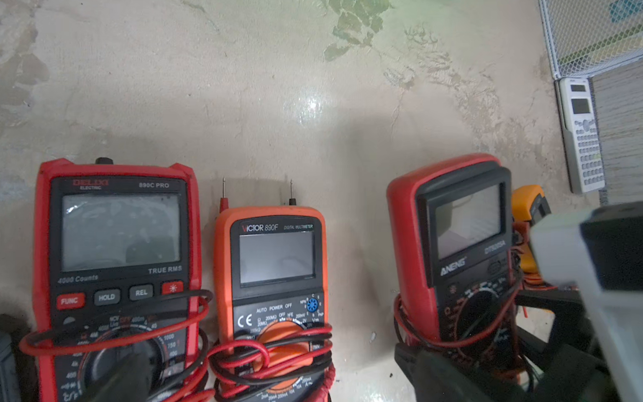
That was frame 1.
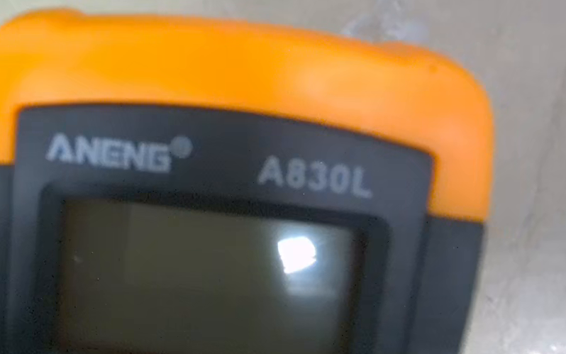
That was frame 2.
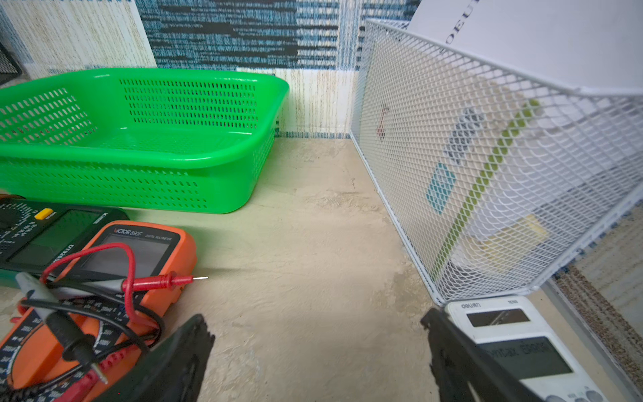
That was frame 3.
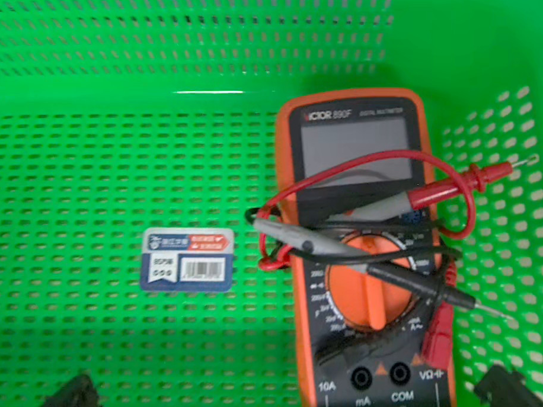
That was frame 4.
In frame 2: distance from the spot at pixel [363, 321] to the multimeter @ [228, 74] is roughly 37 millimetres
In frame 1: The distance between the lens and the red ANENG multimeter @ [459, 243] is 200 millimetres.
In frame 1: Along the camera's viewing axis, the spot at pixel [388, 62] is 315 millimetres out.
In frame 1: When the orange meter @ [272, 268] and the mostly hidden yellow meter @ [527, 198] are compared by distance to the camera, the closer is the orange meter.
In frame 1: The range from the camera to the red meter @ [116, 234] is 135 millimetres.
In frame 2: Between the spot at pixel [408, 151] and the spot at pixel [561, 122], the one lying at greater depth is the spot at pixel [561, 122].
